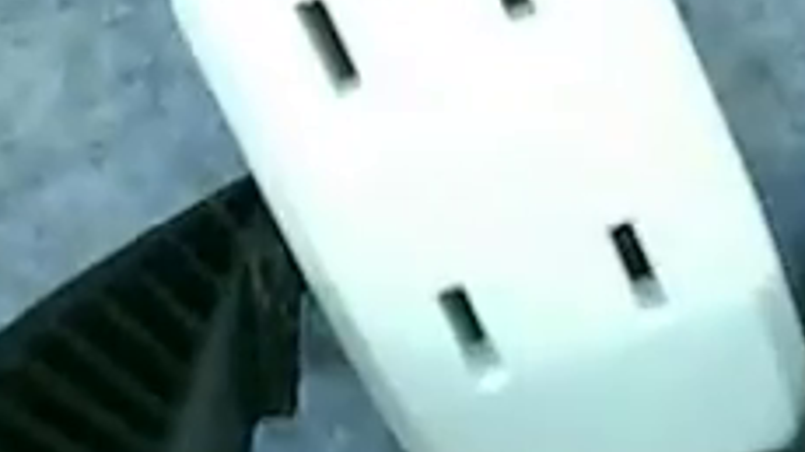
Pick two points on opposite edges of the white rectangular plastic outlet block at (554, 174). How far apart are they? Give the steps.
Actual span ≈ 2.9 cm
Endpoints: (312, 286), (716, 101)
Span in pixels = sqrt((716 - 312)^2 + (286 - 101)^2) = 444 px
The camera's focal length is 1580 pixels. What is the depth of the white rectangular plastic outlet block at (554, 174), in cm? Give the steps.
Distance = focal length * actual span / span in pixels = 1580 * 2.9 / 444 = 10.3 cm
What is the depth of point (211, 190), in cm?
12.4
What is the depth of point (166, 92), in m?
0.122
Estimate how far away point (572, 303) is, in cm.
10.4
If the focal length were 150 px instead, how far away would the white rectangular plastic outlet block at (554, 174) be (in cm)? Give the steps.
Distance = focal length * actual span / span in pixels = 150 * 2.9 / 444 = 1.0 cm
